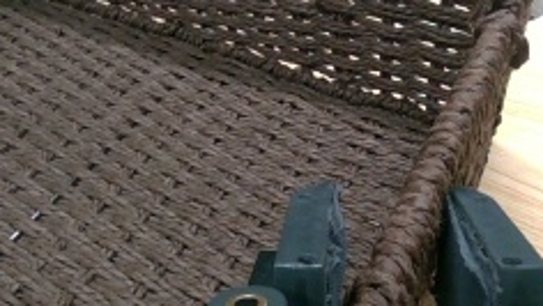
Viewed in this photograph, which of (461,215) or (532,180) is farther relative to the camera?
(532,180)

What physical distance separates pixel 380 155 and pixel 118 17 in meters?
0.205

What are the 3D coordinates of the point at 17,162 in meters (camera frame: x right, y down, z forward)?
(-0.127, 0.006, 0.275)

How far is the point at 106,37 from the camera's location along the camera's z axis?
1.112 ft

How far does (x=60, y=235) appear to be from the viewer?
0.238 meters

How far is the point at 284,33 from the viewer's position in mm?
278

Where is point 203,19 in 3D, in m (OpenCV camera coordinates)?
(-0.038, -0.077, 0.306)

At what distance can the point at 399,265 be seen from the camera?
8.0cm

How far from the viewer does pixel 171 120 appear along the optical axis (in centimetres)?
28.0

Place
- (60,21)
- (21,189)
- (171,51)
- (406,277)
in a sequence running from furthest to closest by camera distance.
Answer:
(60,21) > (171,51) > (21,189) > (406,277)

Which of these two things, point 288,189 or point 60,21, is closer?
point 288,189

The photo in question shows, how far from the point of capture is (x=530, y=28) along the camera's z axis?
0.322 metres

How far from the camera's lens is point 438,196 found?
0.090m

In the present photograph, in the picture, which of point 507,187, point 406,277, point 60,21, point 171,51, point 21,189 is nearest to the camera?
point 406,277

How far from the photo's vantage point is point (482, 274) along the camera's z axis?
0.074 meters

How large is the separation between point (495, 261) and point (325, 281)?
0.084 ft

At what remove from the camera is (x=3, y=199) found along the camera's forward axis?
259mm

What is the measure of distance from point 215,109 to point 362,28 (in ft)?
0.296

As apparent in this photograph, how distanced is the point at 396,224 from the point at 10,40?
1.082ft

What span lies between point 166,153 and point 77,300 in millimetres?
83

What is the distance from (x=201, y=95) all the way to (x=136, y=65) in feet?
0.171

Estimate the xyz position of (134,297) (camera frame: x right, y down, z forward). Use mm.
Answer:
(-55, 59, 209)
